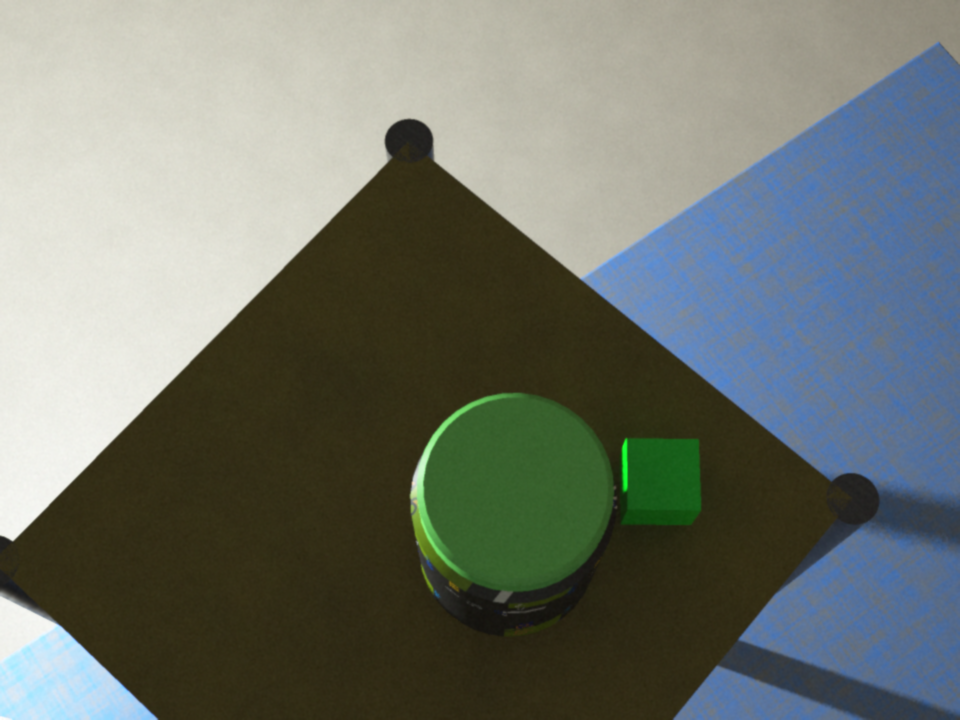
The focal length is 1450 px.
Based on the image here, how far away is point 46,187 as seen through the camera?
1752 millimetres

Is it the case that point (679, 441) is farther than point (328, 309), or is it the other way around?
point (328, 309)

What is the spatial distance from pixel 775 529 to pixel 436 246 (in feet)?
0.568

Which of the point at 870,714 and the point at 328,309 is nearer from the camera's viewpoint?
the point at 328,309

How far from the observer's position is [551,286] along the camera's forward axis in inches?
22.84

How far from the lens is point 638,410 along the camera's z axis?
1.851ft

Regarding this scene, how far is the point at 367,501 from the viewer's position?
1.813 ft

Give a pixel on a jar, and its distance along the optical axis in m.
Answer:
(512, 512), 0.443 m

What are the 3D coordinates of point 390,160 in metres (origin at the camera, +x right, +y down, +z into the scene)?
(-0.037, -0.082, 0.597)

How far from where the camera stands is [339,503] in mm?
552

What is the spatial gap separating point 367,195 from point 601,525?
207 millimetres

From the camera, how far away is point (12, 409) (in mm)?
1666

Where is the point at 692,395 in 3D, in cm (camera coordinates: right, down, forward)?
(8.3, 1.4, 56.6)

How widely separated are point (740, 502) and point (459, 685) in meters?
0.127

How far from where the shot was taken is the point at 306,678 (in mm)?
532

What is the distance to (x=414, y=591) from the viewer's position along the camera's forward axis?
1.779 ft

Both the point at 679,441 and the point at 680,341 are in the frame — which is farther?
the point at 680,341

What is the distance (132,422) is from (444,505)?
172 millimetres
